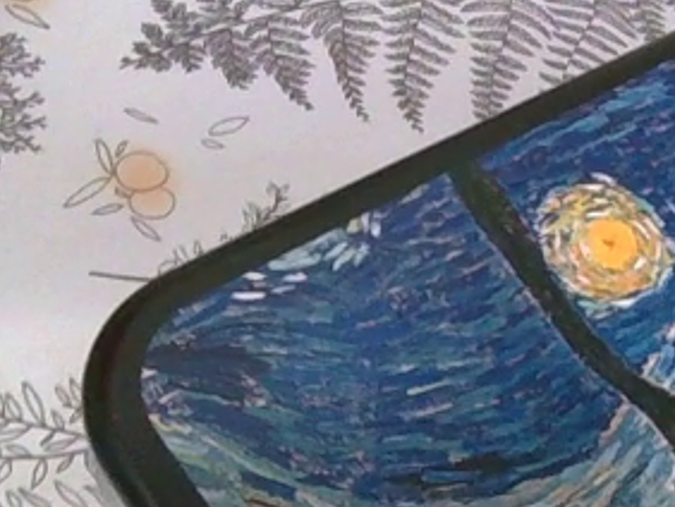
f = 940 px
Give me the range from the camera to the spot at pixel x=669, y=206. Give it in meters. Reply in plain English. In camera coordinates, the spot at pixel x=669, y=206 has a depth of 0.117 m.
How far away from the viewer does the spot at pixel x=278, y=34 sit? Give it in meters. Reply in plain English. The distance between the lens and the spot at pixel x=278, y=34 is 0.228 m.
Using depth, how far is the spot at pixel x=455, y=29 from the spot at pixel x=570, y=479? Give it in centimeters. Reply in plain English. The actual distance between the spot at pixel x=455, y=29 and the spot at pixel x=570, y=479 is close to 16.3 cm.
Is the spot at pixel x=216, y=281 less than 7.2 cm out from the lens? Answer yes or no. No
